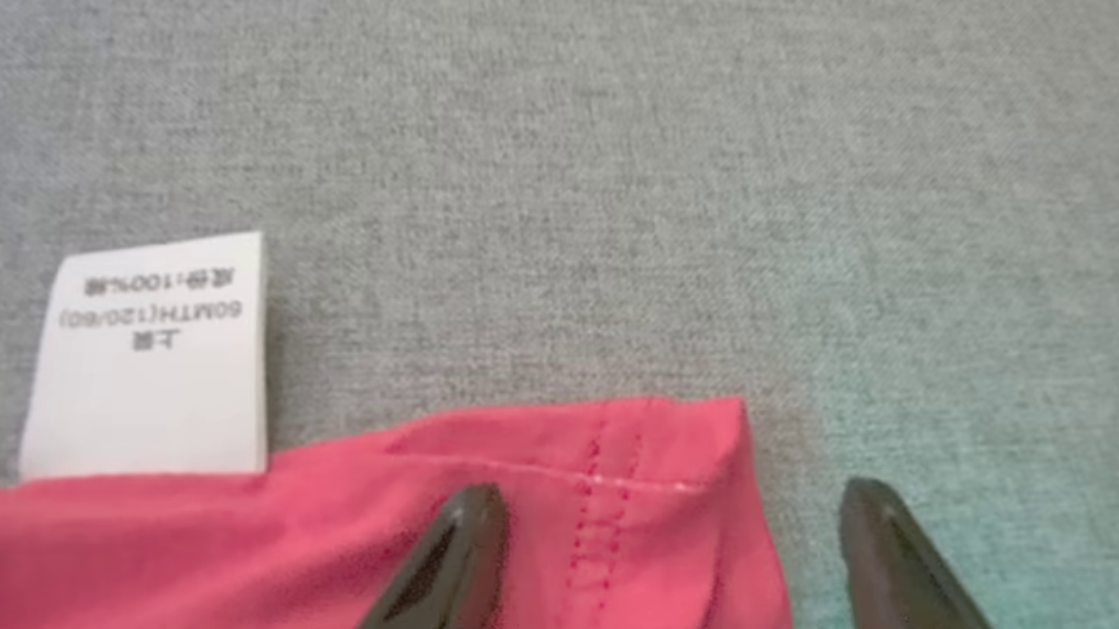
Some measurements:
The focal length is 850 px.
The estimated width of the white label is 27mm.
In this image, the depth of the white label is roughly 102mm.
